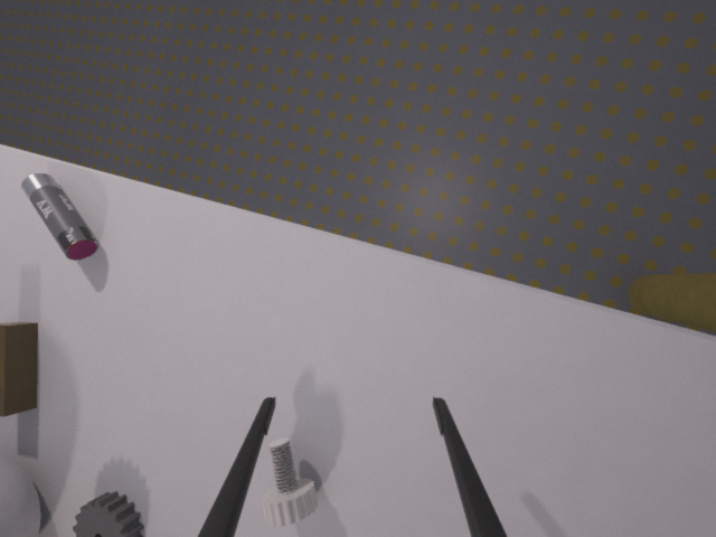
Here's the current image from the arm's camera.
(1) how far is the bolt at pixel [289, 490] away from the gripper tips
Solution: 7.9 centimeters
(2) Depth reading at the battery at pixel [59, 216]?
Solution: 28.3 centimeters
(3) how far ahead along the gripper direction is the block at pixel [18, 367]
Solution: 11.2 centimeters
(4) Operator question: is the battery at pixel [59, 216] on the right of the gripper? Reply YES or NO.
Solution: NO
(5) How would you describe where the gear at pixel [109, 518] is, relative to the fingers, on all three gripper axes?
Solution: Left: 16.1 centimeters, then down: 12.8 centimeters, then forward: 4.9 centimeters
